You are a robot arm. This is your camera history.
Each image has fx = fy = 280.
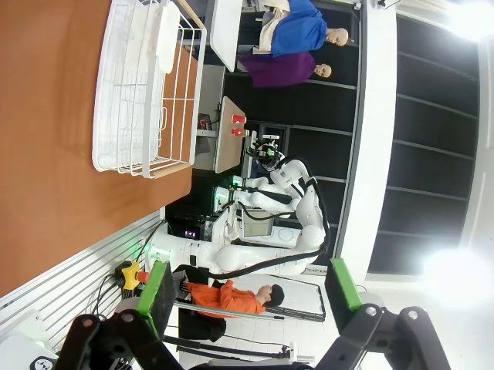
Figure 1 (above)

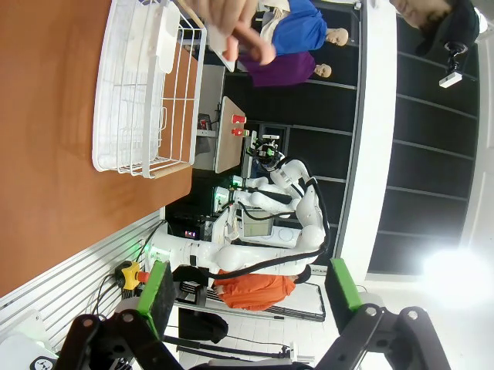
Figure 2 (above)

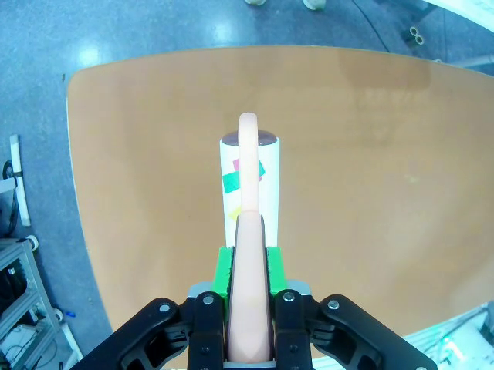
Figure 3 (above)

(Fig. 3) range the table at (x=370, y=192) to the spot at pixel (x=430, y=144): 0.15 m
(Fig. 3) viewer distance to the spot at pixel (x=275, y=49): 0.38 m
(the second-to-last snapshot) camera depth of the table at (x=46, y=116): 0.38 m
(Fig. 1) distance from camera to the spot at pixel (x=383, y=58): 4.25 m
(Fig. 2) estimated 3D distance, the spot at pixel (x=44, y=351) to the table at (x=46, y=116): 0.45 m
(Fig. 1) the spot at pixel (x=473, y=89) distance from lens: 3.97 m
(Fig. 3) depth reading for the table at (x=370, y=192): 0.44 m
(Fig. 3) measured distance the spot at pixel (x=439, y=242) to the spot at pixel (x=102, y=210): 0.64 m
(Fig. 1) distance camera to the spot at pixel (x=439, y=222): 4.49 m
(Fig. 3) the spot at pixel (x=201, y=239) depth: 0.44 m
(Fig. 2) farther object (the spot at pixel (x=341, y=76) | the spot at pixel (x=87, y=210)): The spot at pixel (x=341, y=76)
